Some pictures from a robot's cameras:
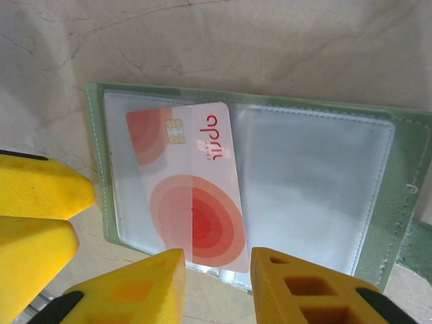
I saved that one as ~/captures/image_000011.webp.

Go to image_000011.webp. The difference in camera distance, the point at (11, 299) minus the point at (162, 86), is -4.0 centimeters.
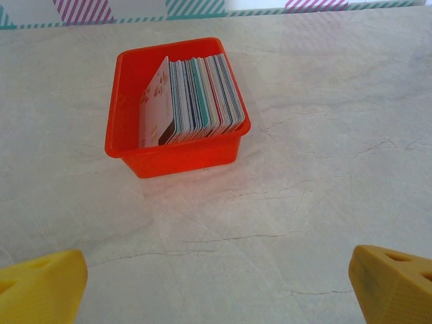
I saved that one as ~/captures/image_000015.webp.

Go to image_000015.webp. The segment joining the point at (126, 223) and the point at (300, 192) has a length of 12.3 centimeters.
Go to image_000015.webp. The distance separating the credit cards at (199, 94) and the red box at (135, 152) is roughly 6.4 centimeters.
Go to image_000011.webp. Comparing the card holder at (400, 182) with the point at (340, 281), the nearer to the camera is the point at (340, 281).
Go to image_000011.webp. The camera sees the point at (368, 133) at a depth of 9.4 centimeters.
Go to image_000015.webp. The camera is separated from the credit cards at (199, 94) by 19.5 centimeters.
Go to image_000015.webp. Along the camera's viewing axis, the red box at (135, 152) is 17.0 centimeters out.
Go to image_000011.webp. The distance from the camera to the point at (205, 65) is 12.0 centimeters.
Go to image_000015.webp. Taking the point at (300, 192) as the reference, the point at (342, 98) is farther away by 6.0 centimeters.
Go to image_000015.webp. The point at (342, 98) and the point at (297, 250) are 15.8 centimeters apart.
